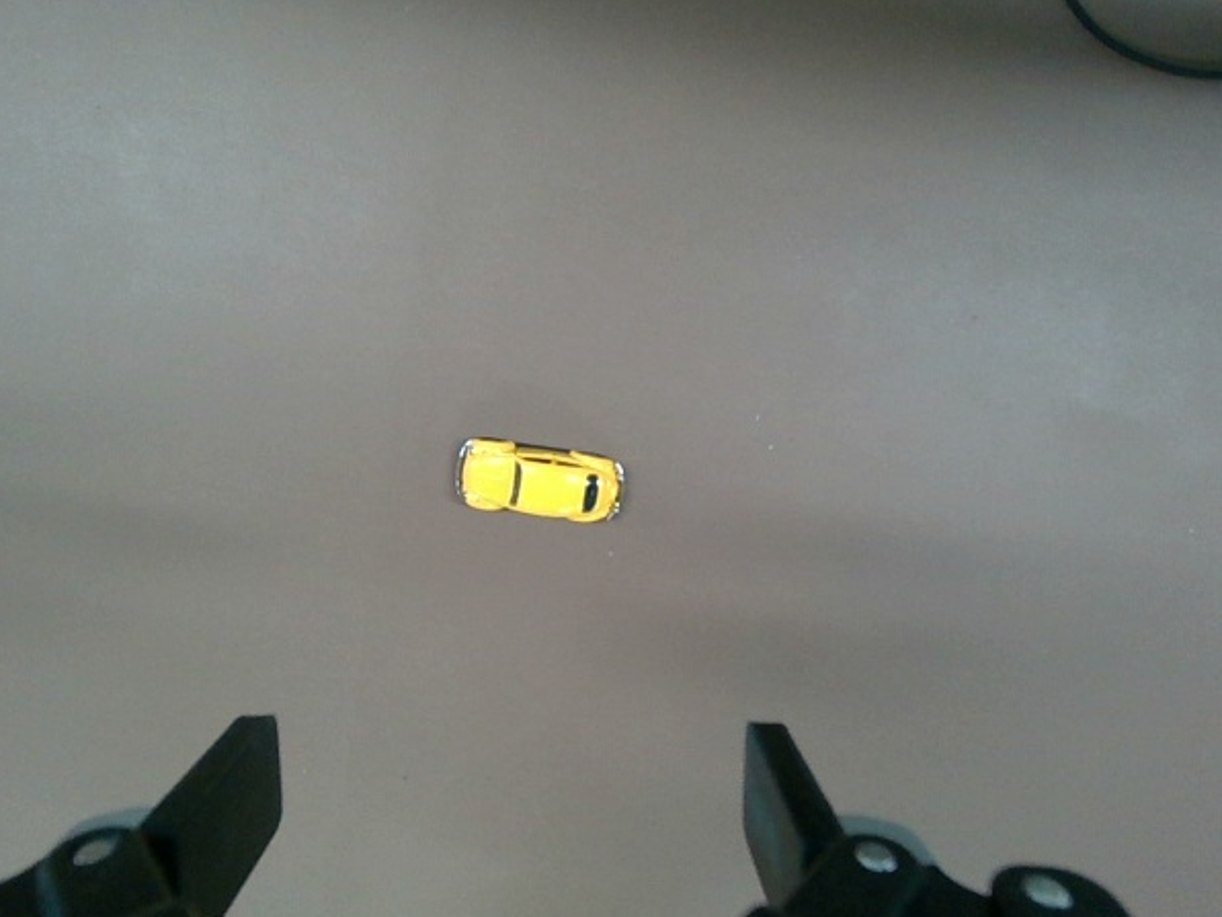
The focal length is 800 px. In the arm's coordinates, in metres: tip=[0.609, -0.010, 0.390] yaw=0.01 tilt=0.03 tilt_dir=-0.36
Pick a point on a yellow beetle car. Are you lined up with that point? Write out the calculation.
Yellow beetle car: pixel (532, 479)
Where the gripper would land: (535, 474)
Offset right in the picture ≈ -0.002 m
Offset up in the picture ≈ -0.003 m
Picture right, in the arm's axes = (cos(yaw), sin(yaw)) = (cos(0.01), sin(0.01)) = (1.000, 0.010)
Picture up, in the arm's axes = (-sin(yaw), cos(yaw)) = (-0.010, 1.000)
Move = offset right × picture right + offset up × picture up = -0.002 × (1.000, 0.010) + (-0.003) × (-0.010, 1.000) = (-0.002, -0.003) m
Target = tip + move = (0.609, -0.010) + (-0.002, -0.003) = (0.607, -0.013) m
Length of the move = √((-0.002)² + (-0.003)²) = 0.004 m
Lined up (within 0.02 m)? 0.004 < 0.02, so yes
